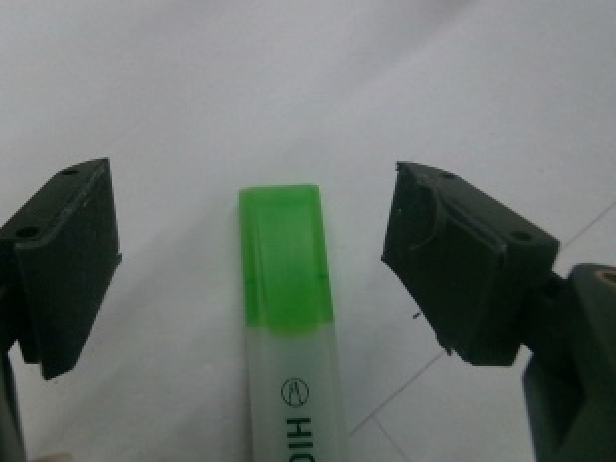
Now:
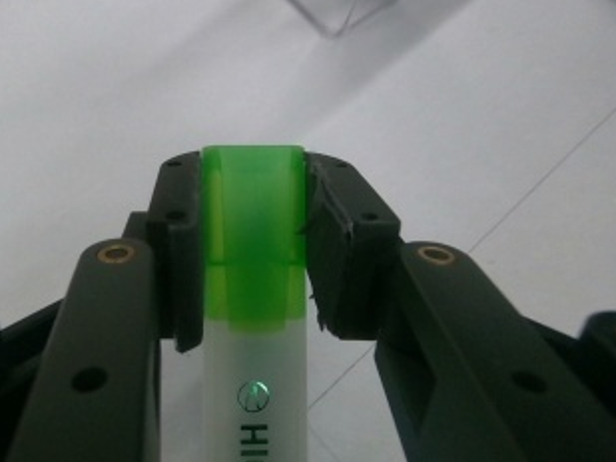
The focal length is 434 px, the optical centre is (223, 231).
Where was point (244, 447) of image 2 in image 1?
moved
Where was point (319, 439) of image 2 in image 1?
[391, 444]
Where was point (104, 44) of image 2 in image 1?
out of view
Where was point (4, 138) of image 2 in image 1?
[24, 78]
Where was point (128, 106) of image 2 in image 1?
[167, 39]
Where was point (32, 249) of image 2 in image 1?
hidden
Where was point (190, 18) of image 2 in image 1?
out of view
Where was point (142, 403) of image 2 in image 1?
on the gripper
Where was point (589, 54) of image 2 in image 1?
out of view
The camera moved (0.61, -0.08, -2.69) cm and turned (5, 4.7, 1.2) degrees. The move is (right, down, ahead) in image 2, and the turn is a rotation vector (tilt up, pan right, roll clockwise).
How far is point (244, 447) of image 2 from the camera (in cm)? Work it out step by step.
In image 1: it moved, so can't triangulate
Estimated depth ≈ 8.5 cm
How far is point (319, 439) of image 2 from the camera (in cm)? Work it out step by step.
In image 1: (391, 444)
Lens distortion: small
Without the rotation = (391, 444) rotated by (-5, -4.7, -1.2) degrees = (363, 483)
Shift in x = 363 - 319 = 44 px
Pixels from centre = 363 - 223 = 140 px
Depth = (focal length × move right - pixels from centre × move ahead) / shift = (434 × 0.61 - 140 × (-2.69)) / 44 = (264.74 - (-376.6)) / 44 = 641.34 / 44 = 14.6 cm
